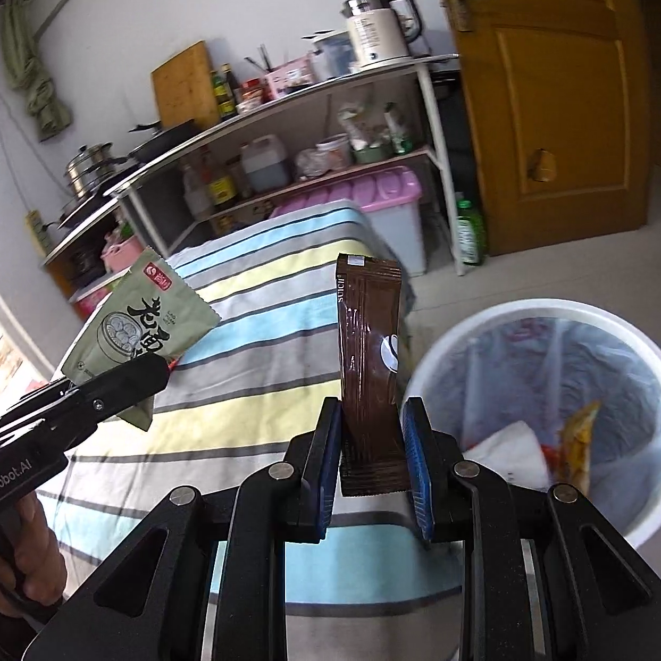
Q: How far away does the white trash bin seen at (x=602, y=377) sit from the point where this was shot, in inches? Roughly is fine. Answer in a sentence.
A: The depth of the white trash bin seen at (x=602, y=377) is 11 inches.
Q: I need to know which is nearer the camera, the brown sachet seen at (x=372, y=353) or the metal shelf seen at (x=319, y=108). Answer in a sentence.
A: Comparing the brown sachet seen at (x=372, y=353) with the metal shelf seen at (x=319, y=108), the nearer to the camera is the brown sachet.
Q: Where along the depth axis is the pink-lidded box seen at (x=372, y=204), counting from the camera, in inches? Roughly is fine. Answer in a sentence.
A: Measured from the camera, the pink-lidded box seen at (x=372, y=204) is 38 inches away.
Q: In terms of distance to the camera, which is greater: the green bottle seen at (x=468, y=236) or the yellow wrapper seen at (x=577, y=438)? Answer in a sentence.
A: Between the green bottle seen at (x=468, y=236) and the yellow wrapper seen at (x=577, y=438), the greater distance from the camera belongs to the green bottle.
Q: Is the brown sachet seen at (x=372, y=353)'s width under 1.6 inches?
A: yes
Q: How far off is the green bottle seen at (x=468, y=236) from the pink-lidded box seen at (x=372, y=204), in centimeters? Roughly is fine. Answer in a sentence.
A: As the crow flies, the pink-lidded box seen at (x=372, y=204) to the green bottle seen at (x=468, y=236) is 34 centimeters.
